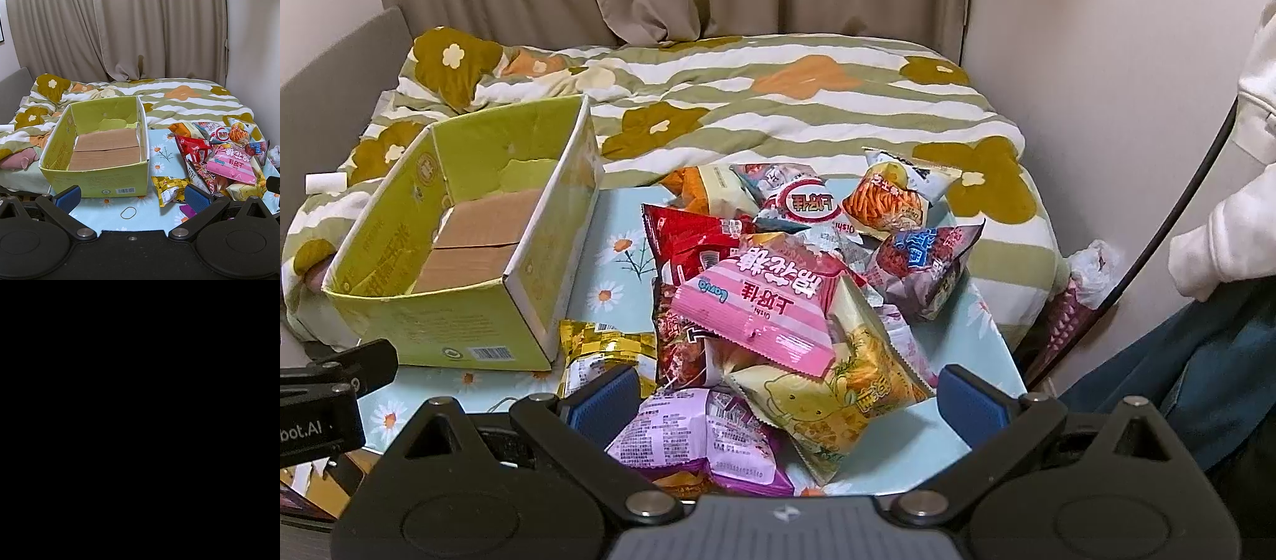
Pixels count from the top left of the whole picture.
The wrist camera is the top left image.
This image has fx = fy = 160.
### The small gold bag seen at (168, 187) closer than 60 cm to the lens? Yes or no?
Yes

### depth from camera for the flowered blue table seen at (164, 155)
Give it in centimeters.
48.8 cm

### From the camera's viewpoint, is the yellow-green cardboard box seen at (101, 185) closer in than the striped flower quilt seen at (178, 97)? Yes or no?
Yes

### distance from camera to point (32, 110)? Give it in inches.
40.8 in

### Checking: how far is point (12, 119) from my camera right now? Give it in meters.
1.046 m

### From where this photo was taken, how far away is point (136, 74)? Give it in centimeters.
147.4 cm

